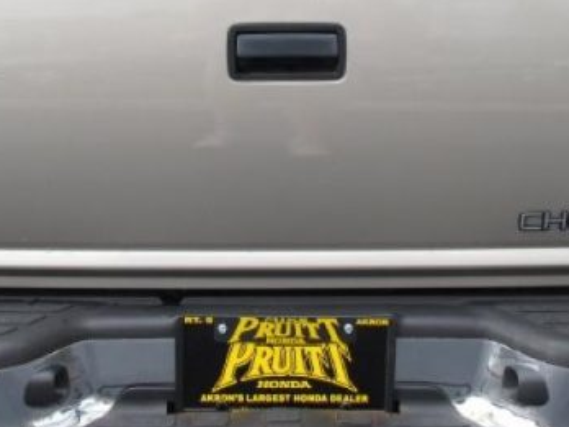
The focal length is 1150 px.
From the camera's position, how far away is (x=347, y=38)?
7.75 feet

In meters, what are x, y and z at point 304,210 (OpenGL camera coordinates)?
(0.04, 0.01, -2.46)

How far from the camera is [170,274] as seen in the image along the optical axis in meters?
2.50

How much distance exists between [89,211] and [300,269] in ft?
1.54

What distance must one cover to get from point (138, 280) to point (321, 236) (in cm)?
41

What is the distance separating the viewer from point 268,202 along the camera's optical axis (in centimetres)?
244

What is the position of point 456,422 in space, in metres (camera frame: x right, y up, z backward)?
(0.36, -0.44, -2.46)

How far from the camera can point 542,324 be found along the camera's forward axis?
97.2 inches

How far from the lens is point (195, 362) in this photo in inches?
96.5

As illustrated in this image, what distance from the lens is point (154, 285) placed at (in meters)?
2.52

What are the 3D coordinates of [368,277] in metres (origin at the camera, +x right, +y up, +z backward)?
(0.18, -0.14, -2.53)

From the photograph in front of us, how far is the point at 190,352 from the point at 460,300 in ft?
1.99

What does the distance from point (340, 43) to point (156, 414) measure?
88 centimetres

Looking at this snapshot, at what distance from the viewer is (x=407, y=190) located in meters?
2.45

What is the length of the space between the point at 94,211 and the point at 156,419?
18.0 inches

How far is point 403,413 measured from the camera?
249 cm

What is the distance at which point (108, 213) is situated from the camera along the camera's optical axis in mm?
2450

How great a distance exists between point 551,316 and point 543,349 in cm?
12
